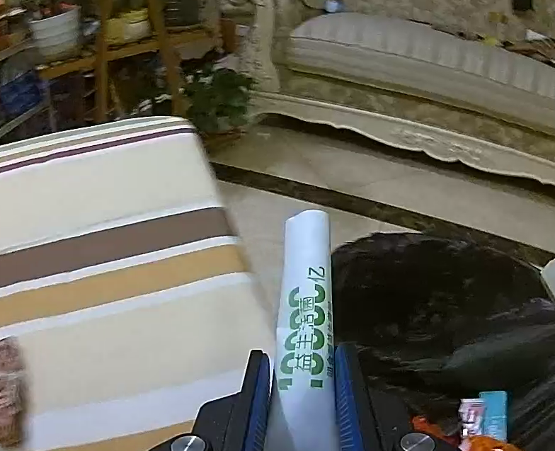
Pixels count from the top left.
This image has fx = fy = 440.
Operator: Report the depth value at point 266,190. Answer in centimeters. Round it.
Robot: 142 centimeters.
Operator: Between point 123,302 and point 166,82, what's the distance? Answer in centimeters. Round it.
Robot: 122 centimeters.
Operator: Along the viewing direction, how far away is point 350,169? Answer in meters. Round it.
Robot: 1.54 meters.
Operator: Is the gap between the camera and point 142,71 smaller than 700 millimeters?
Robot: No.
